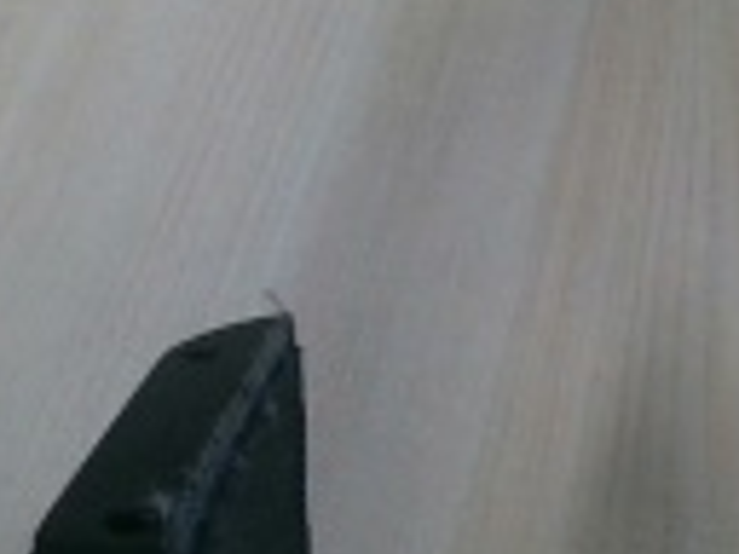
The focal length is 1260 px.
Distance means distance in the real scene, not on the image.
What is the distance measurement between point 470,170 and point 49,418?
68 mm

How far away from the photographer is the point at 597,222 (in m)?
0.179

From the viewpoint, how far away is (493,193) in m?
0.183

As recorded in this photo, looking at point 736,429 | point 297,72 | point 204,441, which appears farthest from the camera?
point 297,72

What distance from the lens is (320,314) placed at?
0.575 ft

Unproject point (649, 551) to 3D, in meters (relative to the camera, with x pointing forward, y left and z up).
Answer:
(0.155, -0.036, -0.035)

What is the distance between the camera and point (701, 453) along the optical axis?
0.160 m

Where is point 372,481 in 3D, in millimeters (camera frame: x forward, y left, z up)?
(162, -1, -27)

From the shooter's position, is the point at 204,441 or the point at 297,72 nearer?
the point at 204,441

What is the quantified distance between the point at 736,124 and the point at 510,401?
5.7 cm

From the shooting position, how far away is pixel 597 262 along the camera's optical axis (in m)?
0.176

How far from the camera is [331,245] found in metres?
0.181

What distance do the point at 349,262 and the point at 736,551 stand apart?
66 millimetres

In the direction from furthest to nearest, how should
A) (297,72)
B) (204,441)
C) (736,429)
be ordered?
(297,72) > (736,429) > (204,441)

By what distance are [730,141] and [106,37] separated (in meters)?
0.098

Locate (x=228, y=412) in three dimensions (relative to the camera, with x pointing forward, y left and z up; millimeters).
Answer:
(87, 9, -9)

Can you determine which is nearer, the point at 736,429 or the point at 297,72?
the point at 736,429

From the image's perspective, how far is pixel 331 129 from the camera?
0.626 ft

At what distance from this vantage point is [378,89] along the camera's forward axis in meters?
0.194

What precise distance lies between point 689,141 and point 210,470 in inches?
4.88

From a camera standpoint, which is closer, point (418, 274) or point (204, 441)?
point (204, 441)

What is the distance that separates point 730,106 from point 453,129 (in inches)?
1.67

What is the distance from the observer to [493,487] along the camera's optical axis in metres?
0.161
